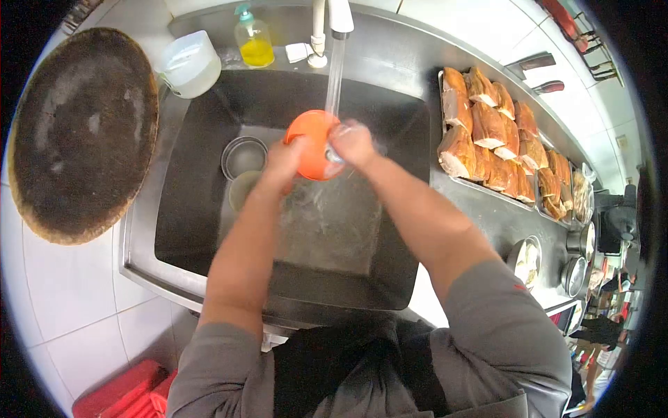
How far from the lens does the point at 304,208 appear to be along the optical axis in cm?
72.8

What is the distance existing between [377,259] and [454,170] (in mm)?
449

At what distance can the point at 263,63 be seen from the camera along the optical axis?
42.1 cm

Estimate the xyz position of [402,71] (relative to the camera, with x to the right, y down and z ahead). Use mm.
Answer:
(199, -376, 448)

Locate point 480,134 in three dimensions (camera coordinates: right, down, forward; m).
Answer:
(0.342, -0.179, 0.363)

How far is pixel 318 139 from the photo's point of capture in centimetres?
40.5

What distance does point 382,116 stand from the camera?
56.6 centimetres

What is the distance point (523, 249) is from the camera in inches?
14.32

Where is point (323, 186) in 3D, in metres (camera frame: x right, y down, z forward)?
(-0.010, -0.094, 0.726)

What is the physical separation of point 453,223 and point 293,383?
15.36 inches

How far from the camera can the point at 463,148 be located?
0.32m

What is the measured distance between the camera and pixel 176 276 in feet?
1.23

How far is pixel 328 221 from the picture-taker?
73.0cm

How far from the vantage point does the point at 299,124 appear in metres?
0.37

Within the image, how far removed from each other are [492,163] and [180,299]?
79.0cm

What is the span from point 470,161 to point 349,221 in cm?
46.2
